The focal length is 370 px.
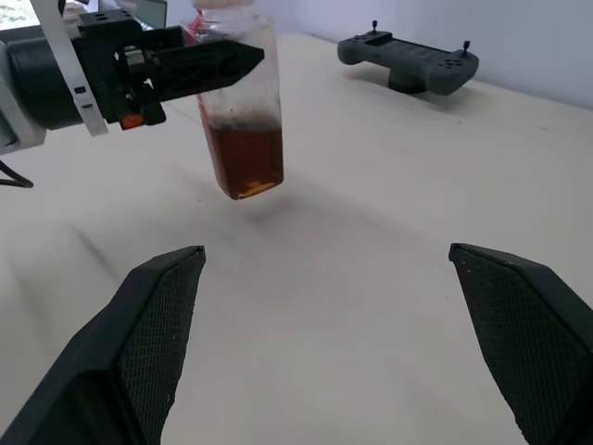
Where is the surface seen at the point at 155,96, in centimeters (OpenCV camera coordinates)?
(-8.7, -7.9, 22.9)

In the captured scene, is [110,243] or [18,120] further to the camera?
[110,243]

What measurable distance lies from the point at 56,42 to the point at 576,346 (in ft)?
0.824

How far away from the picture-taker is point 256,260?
303 millimetres

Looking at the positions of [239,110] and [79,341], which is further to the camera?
[239,110]

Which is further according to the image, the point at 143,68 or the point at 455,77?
the point at 455,77

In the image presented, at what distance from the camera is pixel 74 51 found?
0.201 metres

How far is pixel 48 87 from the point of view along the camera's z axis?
20.8cm

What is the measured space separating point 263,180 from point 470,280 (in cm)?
26.3

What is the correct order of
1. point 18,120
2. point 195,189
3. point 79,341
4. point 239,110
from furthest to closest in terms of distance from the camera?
point 195,189
point 239,110
point 18,120
point 79,341

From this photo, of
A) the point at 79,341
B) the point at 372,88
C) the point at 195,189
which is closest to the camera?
the point at 79,341

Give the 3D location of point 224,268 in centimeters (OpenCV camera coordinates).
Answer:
(-5.6, 3.7, 29.7)

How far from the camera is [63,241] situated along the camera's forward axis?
12.98 inches

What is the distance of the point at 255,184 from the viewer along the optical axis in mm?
339

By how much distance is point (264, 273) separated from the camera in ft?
0.960

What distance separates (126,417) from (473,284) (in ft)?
0.268

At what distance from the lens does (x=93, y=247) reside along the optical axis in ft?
1.056

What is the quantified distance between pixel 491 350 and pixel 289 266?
0.719 feet

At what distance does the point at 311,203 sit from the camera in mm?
357

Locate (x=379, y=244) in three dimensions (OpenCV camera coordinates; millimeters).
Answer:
(74, 18, 312)

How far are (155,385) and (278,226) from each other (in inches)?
10.54

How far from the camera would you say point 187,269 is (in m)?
0.089
